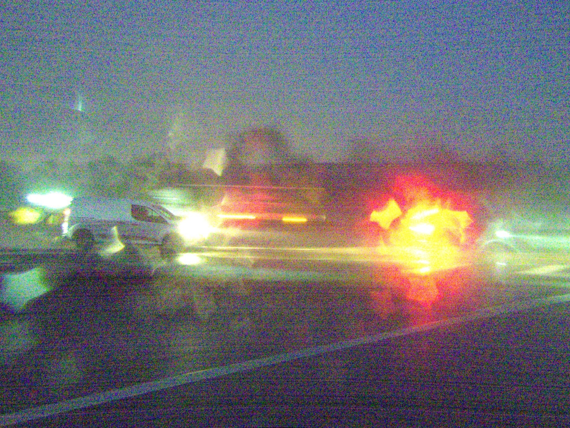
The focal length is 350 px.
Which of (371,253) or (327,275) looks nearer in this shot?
(327,275)

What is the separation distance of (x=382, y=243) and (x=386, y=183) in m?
44.6

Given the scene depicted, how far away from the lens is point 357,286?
7.08 metres

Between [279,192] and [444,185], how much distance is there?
39.0 metres

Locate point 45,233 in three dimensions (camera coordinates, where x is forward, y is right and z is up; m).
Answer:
(12.10, -8.29, -0.66)

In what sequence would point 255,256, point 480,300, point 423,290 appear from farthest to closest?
point 255,256 > point 423,290 > point 480,300

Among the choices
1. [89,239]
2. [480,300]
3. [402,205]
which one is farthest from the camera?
[402,205]

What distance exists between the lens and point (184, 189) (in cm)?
3573

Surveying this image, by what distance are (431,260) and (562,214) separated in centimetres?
5856

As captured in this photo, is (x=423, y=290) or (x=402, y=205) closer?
(x=423, y=290)

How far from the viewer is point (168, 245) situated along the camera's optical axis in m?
13.4

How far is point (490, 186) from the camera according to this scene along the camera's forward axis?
59.0 meters

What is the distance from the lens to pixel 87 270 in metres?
7.07

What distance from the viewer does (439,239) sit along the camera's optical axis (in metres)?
17.4

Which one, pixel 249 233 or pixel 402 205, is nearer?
pixel 249 233

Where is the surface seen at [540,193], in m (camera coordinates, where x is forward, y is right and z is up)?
(54.62, 39.75, 3.13)

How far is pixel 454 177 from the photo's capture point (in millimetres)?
62512

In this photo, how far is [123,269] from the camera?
23.1ft

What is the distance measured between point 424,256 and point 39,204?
13.4 m

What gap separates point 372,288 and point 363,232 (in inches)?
713

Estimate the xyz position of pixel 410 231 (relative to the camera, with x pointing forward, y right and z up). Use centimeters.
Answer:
(1753, 626, -83)

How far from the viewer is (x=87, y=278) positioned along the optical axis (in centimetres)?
674

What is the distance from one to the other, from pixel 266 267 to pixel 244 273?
0.49 m
